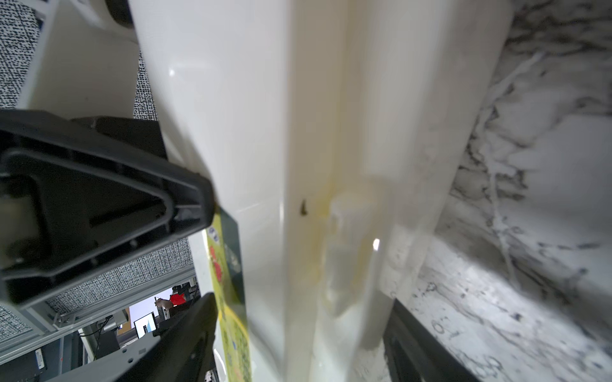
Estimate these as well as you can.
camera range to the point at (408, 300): 4.8 inches
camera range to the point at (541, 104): 2.7 inches
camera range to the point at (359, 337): 3.0 inches
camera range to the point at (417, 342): 2.6 inches
